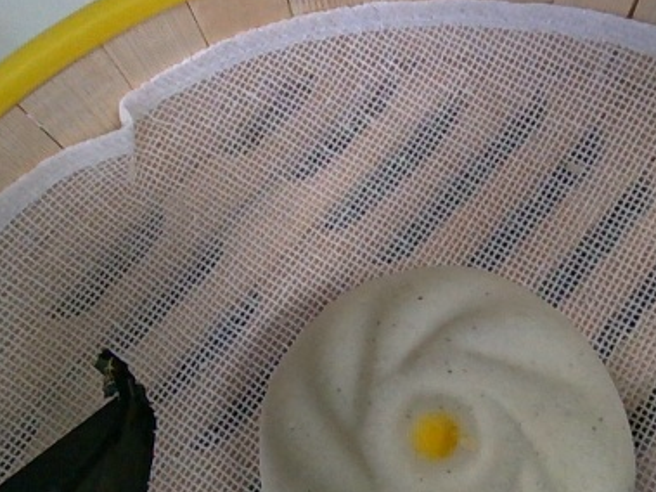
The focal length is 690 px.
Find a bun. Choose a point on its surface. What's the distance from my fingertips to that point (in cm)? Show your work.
Where the fingertips would meet: pixel (429, 412), depth ≈ 10.2 cm
Bun: pixel (445, 454), depth ≈ 8.9 cm
Forward = object depth - fingertip depth = 8.9 - 10.2 = -1.3 cm
Right of the fingertips ≈ 0.1 cm
Down from the fingertips ≈ 0.3 cm
Distance = sqrt(forward^2 + right^2 + down^2) = sqrt((-1.3)^2 + 0.1^2 + 0.3^2) = 1.3 cm
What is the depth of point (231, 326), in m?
0.131
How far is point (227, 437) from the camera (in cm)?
12.5
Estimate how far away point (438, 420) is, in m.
0.090
